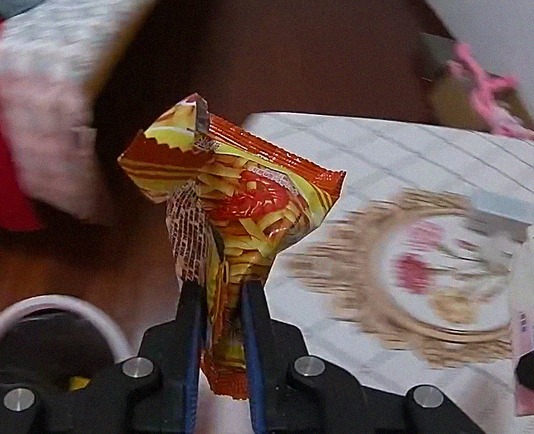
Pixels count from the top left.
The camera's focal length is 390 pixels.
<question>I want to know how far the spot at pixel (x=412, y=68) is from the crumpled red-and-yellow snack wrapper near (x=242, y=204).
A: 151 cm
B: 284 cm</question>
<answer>A</answer>
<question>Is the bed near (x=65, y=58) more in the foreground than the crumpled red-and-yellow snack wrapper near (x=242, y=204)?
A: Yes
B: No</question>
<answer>B</answer>
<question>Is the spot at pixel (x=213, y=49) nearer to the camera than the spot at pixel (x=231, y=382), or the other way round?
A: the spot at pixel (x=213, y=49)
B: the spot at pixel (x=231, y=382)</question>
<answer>B</answer>
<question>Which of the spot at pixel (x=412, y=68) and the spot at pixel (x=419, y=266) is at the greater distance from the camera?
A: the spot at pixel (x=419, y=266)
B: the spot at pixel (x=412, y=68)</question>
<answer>B</answer>
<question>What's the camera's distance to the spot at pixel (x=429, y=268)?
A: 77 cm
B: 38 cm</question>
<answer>B</answer>
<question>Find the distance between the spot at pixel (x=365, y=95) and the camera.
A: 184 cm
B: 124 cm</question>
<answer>B</answer>
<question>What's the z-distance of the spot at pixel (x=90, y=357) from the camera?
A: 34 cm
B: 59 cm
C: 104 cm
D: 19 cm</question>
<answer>B</answer>
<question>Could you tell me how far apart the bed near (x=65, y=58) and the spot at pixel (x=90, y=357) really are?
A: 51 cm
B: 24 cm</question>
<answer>A</answer>
